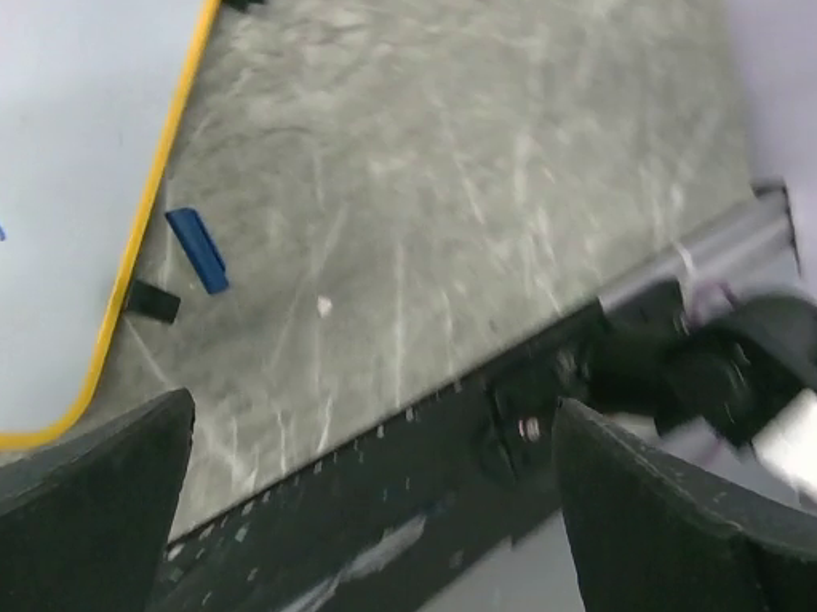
(1) Is it true that the part of the board @ (40,66) is anywhere but the right half of the image?
Solution: yes
(2) Suppose the image is mirrored so that its left and right trade places. Is the blue marker cap @ (186,222) then on the left or right side?
Solution: right
(3) Suppose a camera move to centre the blue marker cap @ (186,222) is too small. Which side of centre will the blue marker cap @ (186,222) still be on, right or left?
Solution: left
